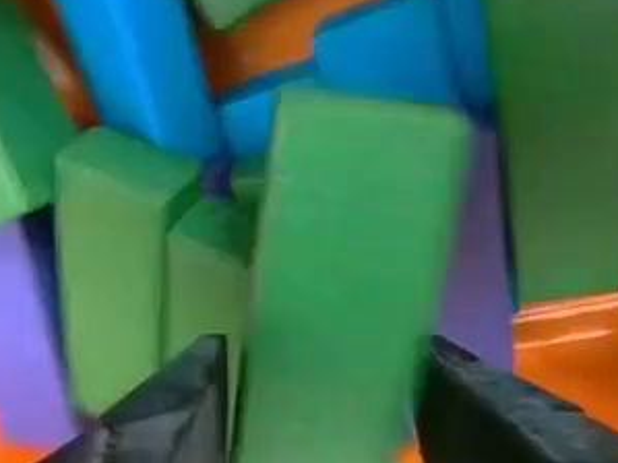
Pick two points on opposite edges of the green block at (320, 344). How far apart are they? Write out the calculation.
Real span ≈ 2.5 cm
Edge pixels: (246, 334), (420, 358)
Apparent span = √((420 − 246)² + (358 − 334)²) = 176 px
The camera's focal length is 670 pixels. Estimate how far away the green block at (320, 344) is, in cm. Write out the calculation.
Depth = focal length × real span ÷ apparent span = 670 × 2.5 ÷ 176 = 9.5 cm
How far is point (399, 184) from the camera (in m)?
0.090
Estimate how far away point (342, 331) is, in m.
0.095
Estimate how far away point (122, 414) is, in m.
0.075
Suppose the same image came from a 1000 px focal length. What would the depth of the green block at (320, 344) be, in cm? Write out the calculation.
Depth = focal length × real span ÷ apparent span = 1000 × 2.5 ÷ 176 = 14.2 cm
